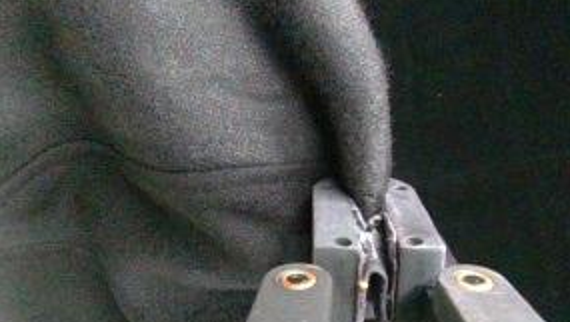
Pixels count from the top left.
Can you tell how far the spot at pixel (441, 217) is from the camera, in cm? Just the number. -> 128.0
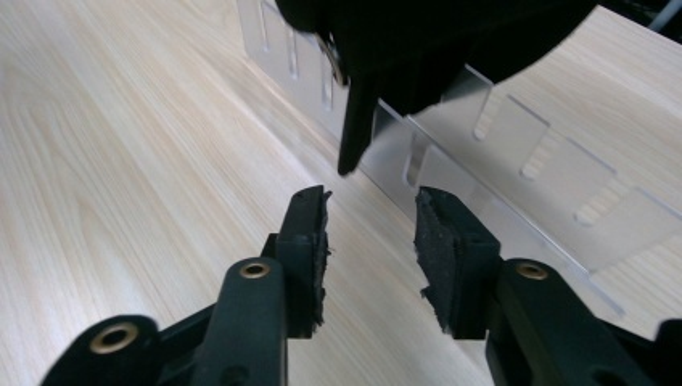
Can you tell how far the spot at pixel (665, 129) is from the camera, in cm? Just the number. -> 29.3
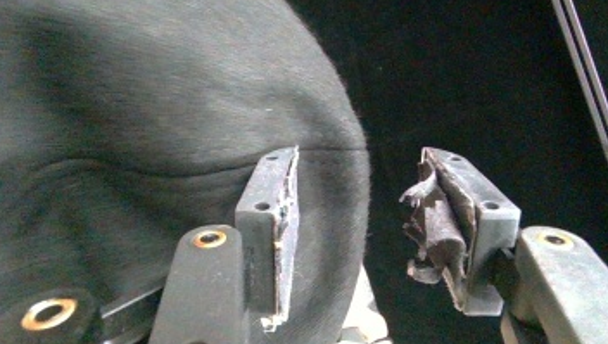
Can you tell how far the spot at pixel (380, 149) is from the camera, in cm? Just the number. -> 127.9
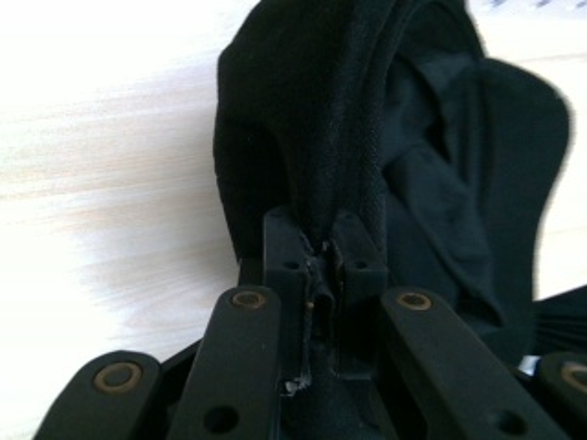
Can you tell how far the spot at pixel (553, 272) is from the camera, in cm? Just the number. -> 34.9
